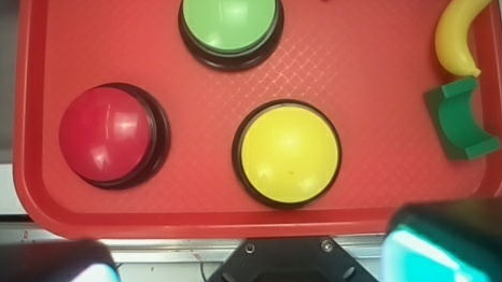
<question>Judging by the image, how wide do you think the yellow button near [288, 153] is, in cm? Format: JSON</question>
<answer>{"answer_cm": 7.9}</answer>
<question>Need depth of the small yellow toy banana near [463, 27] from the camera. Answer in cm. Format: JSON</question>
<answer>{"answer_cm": 27.7}</answer>
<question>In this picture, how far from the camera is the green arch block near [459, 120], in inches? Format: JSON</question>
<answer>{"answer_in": 11.1}</answer>
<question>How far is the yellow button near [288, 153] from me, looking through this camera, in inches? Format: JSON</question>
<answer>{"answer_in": 10.0}</answer>
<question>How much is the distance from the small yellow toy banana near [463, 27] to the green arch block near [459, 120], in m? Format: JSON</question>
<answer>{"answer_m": 0.075}</answer>
